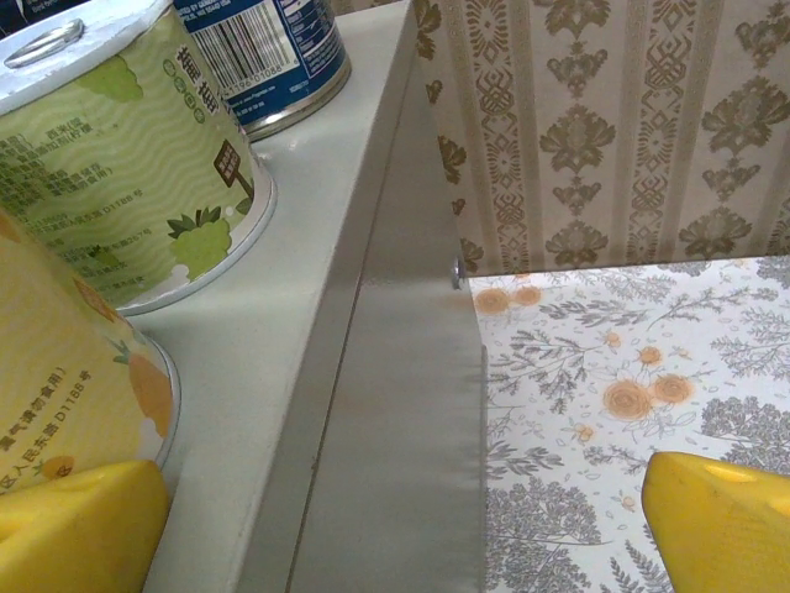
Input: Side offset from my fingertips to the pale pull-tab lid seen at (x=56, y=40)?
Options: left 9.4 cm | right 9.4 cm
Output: left 9.4 cm
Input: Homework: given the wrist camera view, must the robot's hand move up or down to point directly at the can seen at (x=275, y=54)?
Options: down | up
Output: up
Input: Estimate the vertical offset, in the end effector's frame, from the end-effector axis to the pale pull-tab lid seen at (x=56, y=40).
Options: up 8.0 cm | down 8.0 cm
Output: up 8.0 cm
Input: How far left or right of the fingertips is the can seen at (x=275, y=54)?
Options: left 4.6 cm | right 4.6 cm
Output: left 4.6 cm
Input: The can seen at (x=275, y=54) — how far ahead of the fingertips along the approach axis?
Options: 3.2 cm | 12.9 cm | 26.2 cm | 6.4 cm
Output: 12.9 cm
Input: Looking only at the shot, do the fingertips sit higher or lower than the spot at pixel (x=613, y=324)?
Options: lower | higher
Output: lower
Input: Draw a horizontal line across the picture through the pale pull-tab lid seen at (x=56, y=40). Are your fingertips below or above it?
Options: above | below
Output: below
